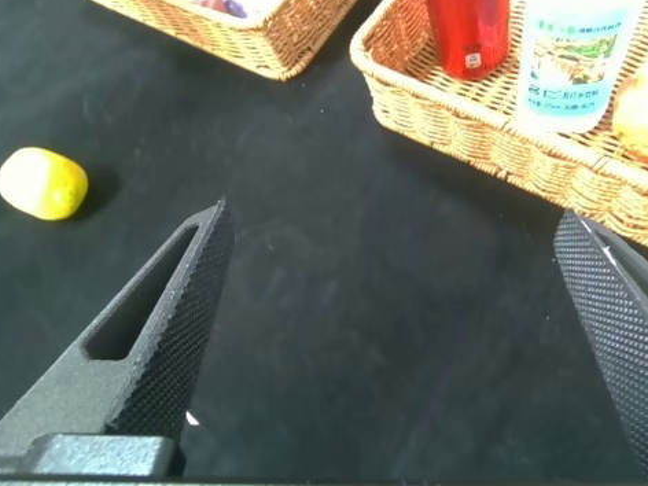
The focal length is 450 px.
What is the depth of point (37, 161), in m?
0.403
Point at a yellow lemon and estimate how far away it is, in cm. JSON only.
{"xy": [41, 183], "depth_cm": 39.8}
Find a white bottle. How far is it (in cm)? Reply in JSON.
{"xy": [578, 26], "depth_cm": 22.7}
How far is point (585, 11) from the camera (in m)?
0.220
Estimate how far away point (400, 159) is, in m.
0.351
